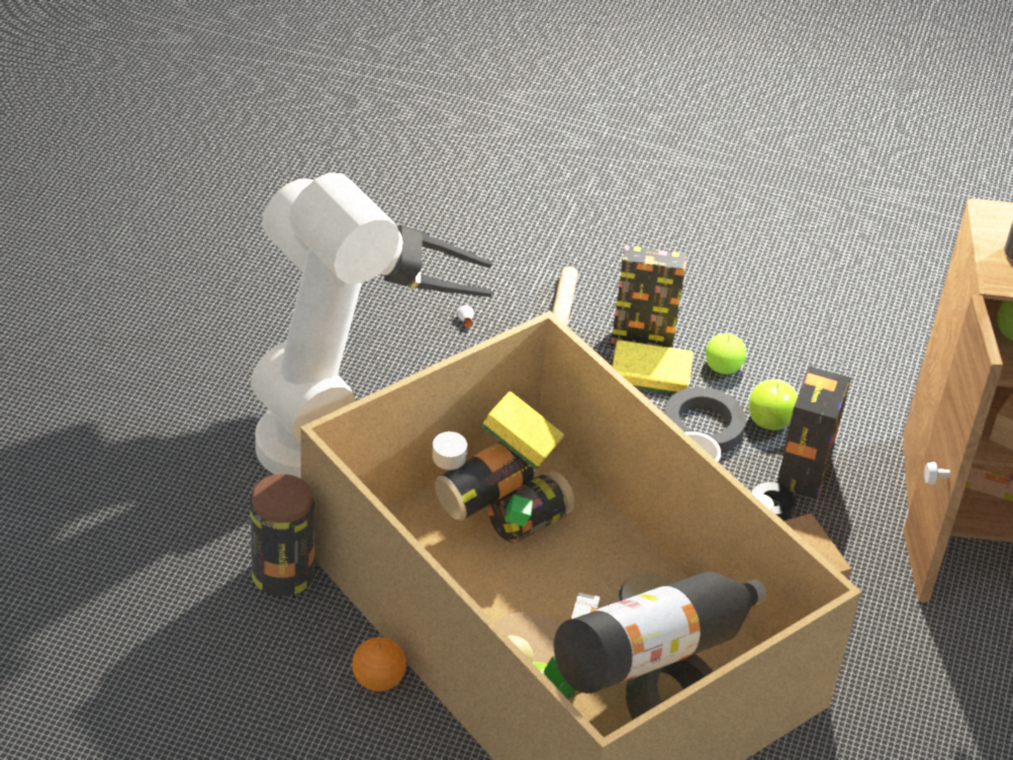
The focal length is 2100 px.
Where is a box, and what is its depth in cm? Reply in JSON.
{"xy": [813, 431], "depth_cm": 283.8}
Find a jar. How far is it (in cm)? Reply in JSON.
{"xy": [544, 507], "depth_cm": 279.6}
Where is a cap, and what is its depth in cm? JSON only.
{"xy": [449, 450], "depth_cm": 274.2}
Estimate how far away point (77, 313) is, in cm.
309.5
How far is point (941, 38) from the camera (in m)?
3.78
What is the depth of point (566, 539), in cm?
282.8
